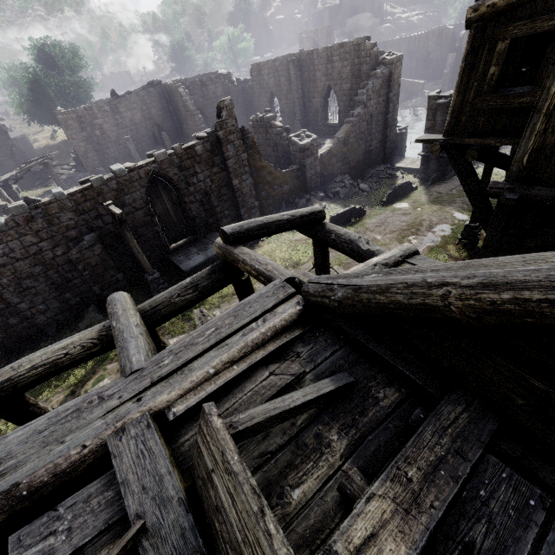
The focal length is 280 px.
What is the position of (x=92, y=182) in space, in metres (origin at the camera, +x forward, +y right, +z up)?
(11.70, -7.81, 4.00)

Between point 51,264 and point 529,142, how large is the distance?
1591 cm

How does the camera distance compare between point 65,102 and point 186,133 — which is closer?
point 186,133

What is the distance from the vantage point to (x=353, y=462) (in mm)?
2236

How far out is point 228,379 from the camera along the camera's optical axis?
289cm

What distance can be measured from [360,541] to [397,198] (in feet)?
63.9

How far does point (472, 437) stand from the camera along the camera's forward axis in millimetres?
2092

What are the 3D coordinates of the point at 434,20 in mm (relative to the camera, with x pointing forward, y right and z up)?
(76312, 43045, 70708)

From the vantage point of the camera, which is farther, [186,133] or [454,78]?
[454,78]

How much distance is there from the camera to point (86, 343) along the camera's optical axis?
184 inches

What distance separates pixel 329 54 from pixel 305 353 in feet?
94.4

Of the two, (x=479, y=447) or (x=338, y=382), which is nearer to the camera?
(x=479, y=447)

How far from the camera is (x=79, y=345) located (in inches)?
183

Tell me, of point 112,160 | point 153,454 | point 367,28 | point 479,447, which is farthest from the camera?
point 367,28

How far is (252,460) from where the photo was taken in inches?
95.6

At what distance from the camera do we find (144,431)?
8.33 feet

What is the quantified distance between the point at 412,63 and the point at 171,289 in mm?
67697

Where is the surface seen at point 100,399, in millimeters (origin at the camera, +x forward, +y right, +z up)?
(2840, -1815, -1247)

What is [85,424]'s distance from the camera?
2.66m

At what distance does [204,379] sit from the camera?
2.90 metres

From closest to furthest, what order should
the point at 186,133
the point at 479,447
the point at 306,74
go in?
the point at 479,447 → the point at 306,74 → the point at 186,133

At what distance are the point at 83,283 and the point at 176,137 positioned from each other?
24.3 meters

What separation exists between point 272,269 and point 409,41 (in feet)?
223
